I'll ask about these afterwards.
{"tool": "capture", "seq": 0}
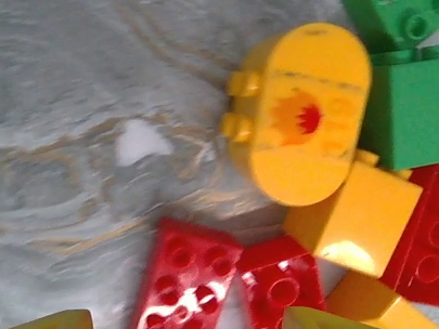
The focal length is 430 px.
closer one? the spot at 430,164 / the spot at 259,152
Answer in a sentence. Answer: The spot at 259,152 is nearer the lens.
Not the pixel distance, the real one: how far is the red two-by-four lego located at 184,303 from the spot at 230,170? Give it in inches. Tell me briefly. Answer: Straight line: 2.2 in.
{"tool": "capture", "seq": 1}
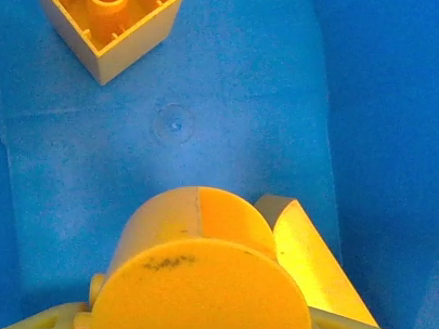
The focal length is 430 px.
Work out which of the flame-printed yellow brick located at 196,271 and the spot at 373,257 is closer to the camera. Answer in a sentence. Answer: The flame-printed yellow brick located at 196,271 is nearer.
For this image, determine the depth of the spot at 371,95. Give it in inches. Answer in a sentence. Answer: Its depth is about 6.1 in.
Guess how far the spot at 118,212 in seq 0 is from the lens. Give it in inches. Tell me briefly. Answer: Estimated at 6.7 in.
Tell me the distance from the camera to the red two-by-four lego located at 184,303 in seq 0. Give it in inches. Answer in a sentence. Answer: Its depth is about 6.5 in.
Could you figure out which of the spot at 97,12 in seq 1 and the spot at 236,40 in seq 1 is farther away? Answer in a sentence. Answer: The spot at 236,40 in seq 1 lies farther out.
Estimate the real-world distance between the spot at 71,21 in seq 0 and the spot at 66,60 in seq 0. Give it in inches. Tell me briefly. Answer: Best guess: 0.6 in.
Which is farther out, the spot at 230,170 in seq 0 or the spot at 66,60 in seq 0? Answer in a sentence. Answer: It's the spot at 230,170 in seq 0.
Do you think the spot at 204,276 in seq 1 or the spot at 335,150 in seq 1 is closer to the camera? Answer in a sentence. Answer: It looks like the spot at 204,276 in seq 1 is nearer.
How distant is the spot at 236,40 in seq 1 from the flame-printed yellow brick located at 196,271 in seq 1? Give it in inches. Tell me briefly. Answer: Somewhere around 4.8 in.
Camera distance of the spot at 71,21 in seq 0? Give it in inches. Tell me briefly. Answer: Roughly 6.1 in from the viewpoint.
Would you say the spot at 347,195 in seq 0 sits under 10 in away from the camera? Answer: Yep
